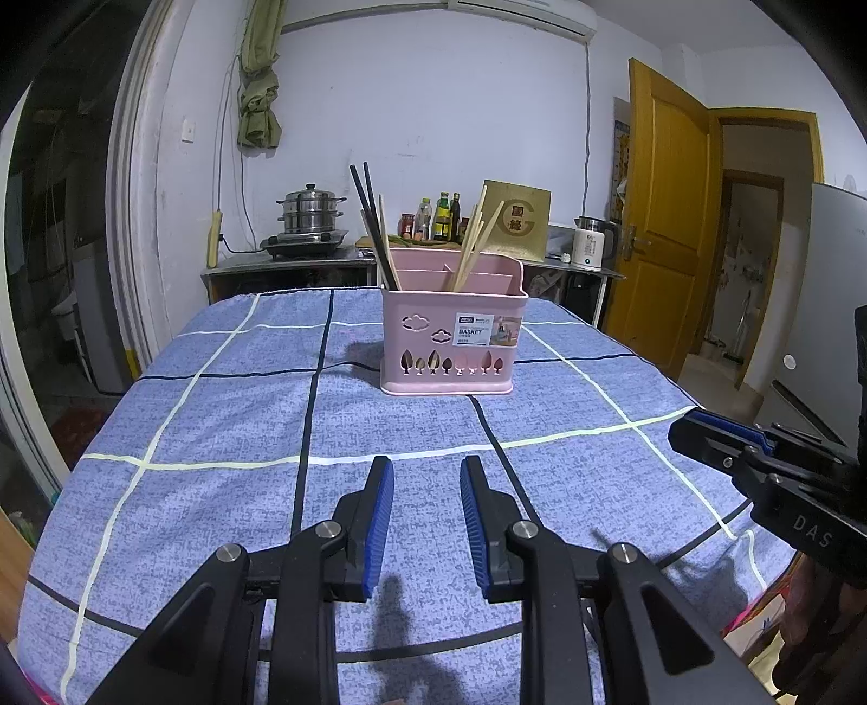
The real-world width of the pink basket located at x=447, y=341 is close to 13.7 centimeters.
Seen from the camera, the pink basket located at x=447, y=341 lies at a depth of 32.9 centimeters.
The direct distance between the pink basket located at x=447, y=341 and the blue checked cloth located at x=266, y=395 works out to 19.4 centimeters.
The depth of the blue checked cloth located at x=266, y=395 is 31.4 centimeters.
